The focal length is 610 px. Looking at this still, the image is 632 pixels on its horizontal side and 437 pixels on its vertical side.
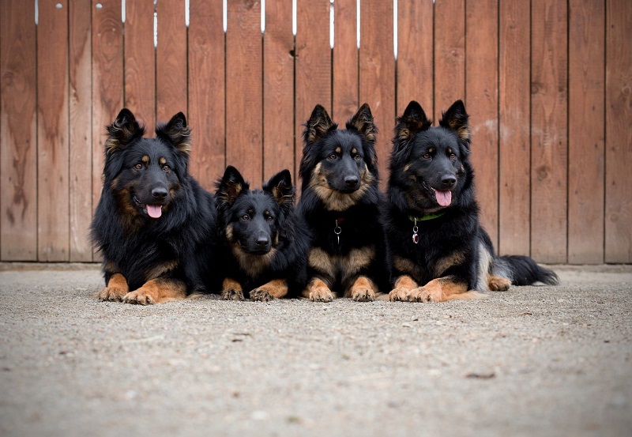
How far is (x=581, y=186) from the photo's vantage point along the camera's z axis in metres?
6.27

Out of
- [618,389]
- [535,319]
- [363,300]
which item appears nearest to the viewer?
[618,389]

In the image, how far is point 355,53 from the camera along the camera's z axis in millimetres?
6223

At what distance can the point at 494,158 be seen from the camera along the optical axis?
20.6 ft

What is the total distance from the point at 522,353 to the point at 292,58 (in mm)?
4398

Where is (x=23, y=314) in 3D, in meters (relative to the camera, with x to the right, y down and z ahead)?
(-1.74, 0.57, 3.66)

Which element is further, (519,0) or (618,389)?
(519,0)

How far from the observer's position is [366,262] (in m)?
4.92

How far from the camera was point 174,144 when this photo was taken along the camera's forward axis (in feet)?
14.9

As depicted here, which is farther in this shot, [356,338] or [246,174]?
[246,174]

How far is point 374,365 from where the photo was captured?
8.00 feet

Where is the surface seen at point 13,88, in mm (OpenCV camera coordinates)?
(-3093, -1331, 6277)

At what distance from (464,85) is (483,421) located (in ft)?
16.2

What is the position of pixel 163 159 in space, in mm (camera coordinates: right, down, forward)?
(-1082, -422, 4375)

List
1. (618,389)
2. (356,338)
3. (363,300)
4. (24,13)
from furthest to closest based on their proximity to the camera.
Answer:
(24,13) > (363,300) > (356,338) > (618,389)

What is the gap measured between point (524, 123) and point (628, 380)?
447 cm

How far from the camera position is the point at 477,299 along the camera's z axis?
4.40 meters

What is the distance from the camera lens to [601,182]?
6.25 meters

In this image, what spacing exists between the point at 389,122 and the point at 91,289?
128 inches

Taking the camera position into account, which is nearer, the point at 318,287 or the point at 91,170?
the point at 318,287

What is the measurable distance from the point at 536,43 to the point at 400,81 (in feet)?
4.67

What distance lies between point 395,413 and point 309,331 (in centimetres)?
124

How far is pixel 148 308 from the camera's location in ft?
12.7
